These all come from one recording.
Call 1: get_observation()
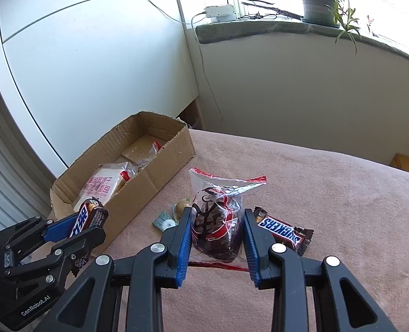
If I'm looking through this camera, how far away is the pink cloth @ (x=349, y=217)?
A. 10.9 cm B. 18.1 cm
B.
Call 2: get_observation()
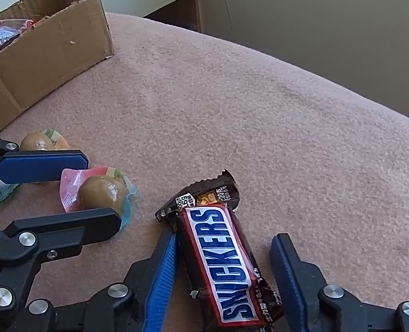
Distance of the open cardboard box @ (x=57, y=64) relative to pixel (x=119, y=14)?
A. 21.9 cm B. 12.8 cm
B.
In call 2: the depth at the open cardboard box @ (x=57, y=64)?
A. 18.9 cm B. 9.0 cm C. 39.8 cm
A.
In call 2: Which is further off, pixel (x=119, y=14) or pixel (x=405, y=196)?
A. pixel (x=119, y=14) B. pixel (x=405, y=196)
A.
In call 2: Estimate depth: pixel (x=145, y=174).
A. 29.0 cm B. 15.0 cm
B.
